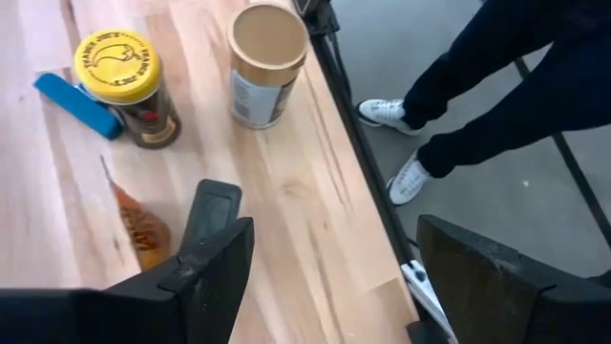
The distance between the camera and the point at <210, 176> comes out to 29.7 cm.
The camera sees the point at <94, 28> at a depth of 30.6 cm.
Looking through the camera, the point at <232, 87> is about 26.4 cm away.
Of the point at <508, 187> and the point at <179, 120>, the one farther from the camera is the point at <508, 187>.
